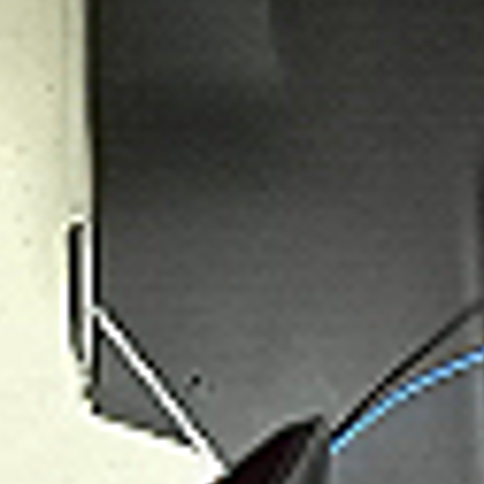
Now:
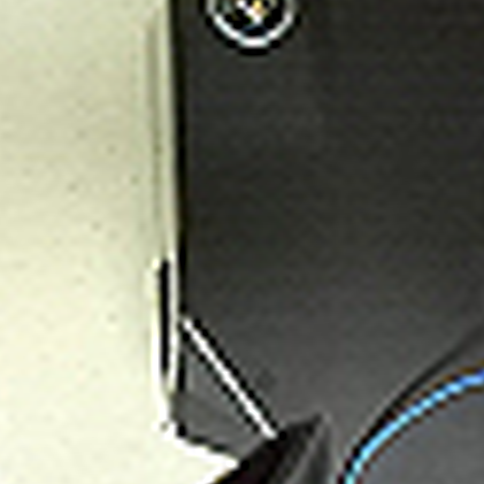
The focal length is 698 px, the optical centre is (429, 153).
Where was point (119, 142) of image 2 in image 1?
[29, 39]
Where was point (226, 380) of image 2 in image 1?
[146, 378]
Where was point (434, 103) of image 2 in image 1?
[421, 44]
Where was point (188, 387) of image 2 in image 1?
[102, 377]
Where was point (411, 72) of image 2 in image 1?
[395, 3]
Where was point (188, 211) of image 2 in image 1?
[105, 165]
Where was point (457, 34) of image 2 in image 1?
out of view
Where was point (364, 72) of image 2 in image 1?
out of view
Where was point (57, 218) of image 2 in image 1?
out of view
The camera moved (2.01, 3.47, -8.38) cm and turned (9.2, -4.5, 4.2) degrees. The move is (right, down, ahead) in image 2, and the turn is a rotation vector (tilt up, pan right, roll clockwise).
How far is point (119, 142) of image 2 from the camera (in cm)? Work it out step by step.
Match in image 1: (29, 39)
Lens distortion: small
With the camera's turn undone = (29, 39) rotated by (-9.2, 4.5, -4.2) degrees = (99, 180)
Disparity in y = 180 - 142 = 38 px
Pixels from centre = 180 - 153 = 27 px
Depth = (focal length * move down - pixels from centre * move ahead) / disparity = (698 * 3.47 - 27 * (-8.38)) / 38 = (2422.06 - (-226.26)) / 38 = 2648.32 / 38 = 69.7 cm
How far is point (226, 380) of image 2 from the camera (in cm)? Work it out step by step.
Match in image 1: (146, 378)
Lens distortion: small
With the camera's turn undone = (146, 378) rotated by (-9.2, 4.5, -4.2) degrees = (213, 521)
Disparity in y = 521 - 380 = 141 px
Pixels from centre = 521 - 153 = 368 px
Depth = (focal length * move down - pixels from centre * move ahead) / disparity = (698 * 3.47 - 368 * (-8.38)) / 141 = (2422.06 - (-3083.84)) / 141 = 5505.9 / 141 = 39.0 cm
